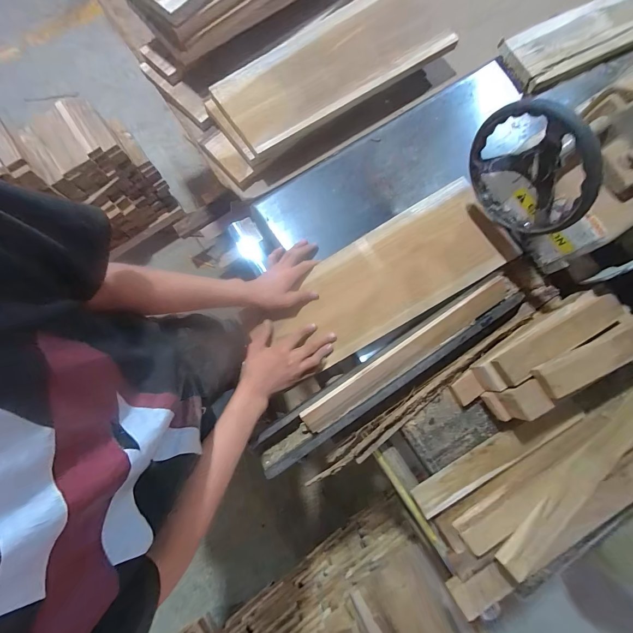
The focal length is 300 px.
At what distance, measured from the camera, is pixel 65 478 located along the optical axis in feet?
0.690

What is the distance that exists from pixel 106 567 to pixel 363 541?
1.024 m

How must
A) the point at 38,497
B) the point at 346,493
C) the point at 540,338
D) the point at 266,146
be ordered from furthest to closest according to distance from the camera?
the point at 346,493, the point at 266,146, the point at 540,338, the point at 38,497

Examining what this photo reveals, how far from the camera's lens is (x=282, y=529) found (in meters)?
1.276

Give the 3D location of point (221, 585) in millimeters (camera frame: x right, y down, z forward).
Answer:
(-383, 1082, 1224)

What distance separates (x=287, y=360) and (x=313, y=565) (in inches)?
37.41

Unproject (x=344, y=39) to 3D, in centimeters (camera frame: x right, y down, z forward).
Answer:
(6.1, -61.1, 67.1)

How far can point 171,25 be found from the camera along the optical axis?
1.925 feet

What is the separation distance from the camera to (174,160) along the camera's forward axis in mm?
1558

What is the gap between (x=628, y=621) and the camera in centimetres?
124.2

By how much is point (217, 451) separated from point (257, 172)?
559 mm

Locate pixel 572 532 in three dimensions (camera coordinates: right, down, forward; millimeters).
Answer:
(440, 371, 523)

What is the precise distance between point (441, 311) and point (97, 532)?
54.9 centimetres

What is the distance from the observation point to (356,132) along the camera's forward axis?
2.267ft

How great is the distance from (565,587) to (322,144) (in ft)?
6.972

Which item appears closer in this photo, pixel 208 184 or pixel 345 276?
pixel 345 276

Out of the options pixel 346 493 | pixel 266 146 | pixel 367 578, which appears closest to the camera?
pixel 266 146

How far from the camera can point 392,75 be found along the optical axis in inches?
25.85

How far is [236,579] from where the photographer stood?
1.225 metres

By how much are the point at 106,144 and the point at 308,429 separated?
1.188m

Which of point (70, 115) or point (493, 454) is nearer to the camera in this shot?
point (493, 454)

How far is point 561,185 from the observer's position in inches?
19.19

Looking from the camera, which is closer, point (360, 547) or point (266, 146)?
point (266, 146)
